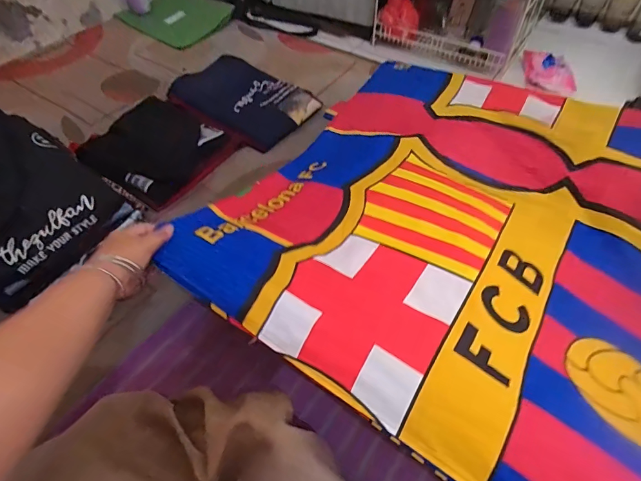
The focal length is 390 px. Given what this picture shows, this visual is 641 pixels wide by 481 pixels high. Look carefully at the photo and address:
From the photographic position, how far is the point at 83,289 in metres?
0.409

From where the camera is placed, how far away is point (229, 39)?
1.134 meters

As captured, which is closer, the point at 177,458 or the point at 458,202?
the point at 177,458

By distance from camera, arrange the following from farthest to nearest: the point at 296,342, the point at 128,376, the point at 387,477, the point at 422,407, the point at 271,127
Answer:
the point at 271,127, the point at 128,376, the point at 387,477, the point at 296,342, the point at 422,407

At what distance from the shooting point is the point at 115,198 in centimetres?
61.1

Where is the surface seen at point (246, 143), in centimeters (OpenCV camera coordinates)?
(-16.9, -22.0, 87.8)

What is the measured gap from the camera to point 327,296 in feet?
1.539

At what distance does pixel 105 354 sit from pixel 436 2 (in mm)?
1153

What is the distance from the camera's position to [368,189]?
0.602 metres

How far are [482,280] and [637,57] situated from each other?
42.00 inches

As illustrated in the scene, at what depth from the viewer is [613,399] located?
41.5 centimetres

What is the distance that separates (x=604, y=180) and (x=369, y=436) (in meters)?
0.507

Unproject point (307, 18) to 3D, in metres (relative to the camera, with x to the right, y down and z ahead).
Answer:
(-0.039, -0.690, 1.200)

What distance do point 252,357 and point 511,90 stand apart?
2.173 feet

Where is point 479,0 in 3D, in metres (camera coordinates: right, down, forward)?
(0.415, -0.627, 1.009)

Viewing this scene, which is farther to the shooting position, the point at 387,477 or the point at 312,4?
the point at 312,4

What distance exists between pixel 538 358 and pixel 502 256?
134 mm

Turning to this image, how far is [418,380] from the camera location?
39.6 cm

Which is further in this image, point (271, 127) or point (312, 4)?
point (312, 4)

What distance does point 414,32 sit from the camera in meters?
1.058

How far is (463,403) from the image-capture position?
390 millimetres

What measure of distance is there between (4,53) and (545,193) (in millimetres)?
1392

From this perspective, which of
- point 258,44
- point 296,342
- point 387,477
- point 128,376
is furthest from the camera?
point 258,44
